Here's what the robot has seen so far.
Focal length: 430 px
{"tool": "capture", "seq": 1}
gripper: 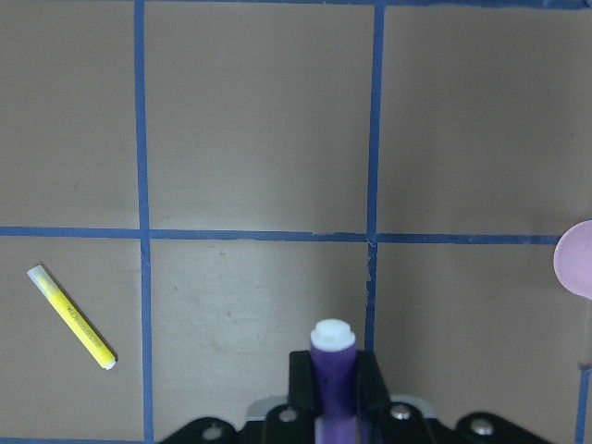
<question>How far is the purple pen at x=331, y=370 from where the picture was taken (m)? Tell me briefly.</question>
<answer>The purple pen at x=331, y=370 sits about 0.138 meters away.</answer>
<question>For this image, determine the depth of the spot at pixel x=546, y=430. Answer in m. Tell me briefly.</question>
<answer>0.478 meters from the camera.</answer>
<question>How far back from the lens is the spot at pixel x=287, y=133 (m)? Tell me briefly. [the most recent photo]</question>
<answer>Its depth is about 0.441 meters.</answer>
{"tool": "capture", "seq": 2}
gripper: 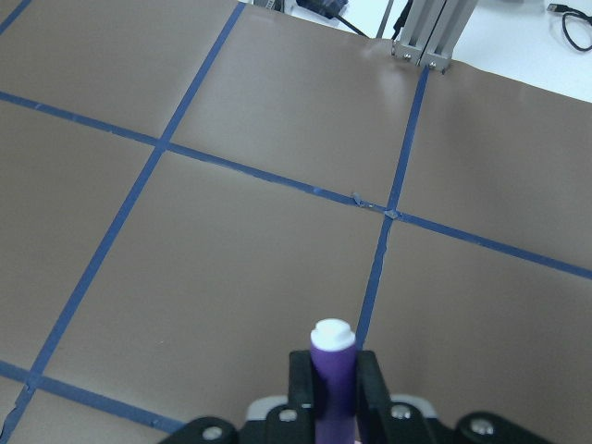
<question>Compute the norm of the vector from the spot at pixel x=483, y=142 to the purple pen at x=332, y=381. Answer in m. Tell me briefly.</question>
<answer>The distance is about 0.428 meters.</answer>
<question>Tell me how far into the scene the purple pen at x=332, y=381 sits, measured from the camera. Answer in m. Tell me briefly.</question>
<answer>Depth: 0.136 meters.</answer>
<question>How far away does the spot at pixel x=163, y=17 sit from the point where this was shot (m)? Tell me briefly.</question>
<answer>I'd say 0.526 meters.</answer>
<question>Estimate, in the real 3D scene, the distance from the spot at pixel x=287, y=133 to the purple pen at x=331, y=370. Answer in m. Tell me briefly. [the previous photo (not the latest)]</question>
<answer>Close to 0.335 meters.</answer>
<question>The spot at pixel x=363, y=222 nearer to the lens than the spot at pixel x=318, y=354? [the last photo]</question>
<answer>No</answer>
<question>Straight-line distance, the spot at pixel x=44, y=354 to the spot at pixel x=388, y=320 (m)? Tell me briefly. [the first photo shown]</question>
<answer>They're about 0.377 meters apart.</answer>
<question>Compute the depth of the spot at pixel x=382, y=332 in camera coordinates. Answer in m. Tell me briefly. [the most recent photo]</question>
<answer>0.380 meters, roughly.</answer>
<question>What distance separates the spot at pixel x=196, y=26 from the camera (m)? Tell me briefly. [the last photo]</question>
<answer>0.525 meters.</answer>
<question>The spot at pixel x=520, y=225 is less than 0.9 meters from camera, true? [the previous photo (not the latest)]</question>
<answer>Yes</answer>
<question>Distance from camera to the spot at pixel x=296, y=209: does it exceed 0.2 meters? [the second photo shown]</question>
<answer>Yes</answer>
